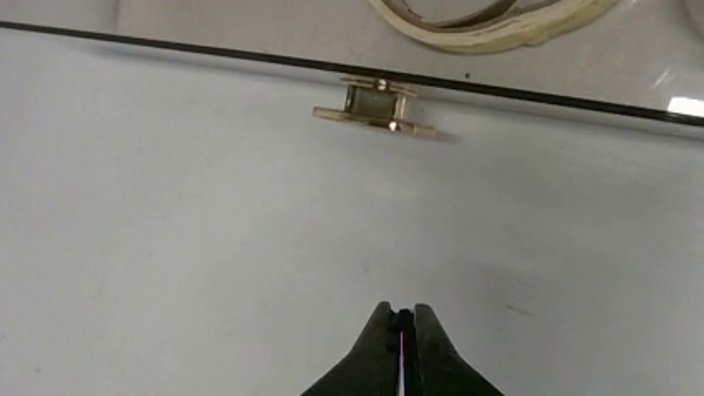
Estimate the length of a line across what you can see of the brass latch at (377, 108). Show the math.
Real size ≈ 1.5 cm
Edge pixels: (374, 127), (383, 79)
Size in the image = √((383 - 374)² + (127 - 79)²) = 49 px
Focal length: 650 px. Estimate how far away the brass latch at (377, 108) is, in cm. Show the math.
Depth = focal length × real size / size in the image = 650 × 1.5 / 49 = 19.9 cm
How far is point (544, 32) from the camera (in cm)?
21.3
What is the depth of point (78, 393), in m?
0.318
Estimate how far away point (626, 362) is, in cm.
21.6
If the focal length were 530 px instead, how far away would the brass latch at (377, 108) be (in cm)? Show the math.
Depth = focal length × real size / size in the image = 530 × 1.5 / 49 = 16.2 cm
